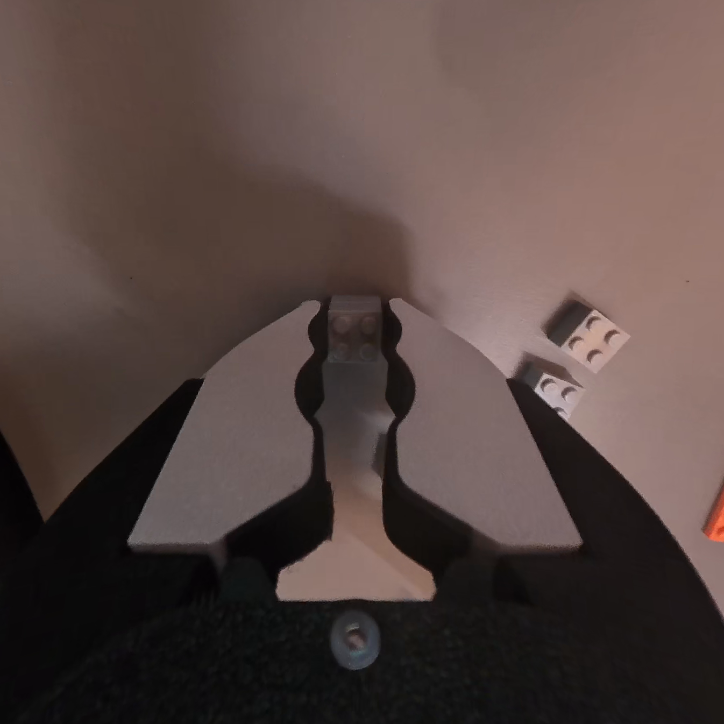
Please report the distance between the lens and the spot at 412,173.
About 130 millimetres from the camera.
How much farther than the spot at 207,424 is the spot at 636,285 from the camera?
Roughly 59 millimetres farther from the camera.
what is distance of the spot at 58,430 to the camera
That's 161 millimetres.
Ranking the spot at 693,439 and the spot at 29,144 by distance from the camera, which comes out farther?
The spot at 693,439, by depth.
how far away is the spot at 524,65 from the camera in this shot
It's 119 millimetres away.
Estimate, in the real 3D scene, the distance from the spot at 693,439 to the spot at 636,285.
That's roughly 66 millimetres.
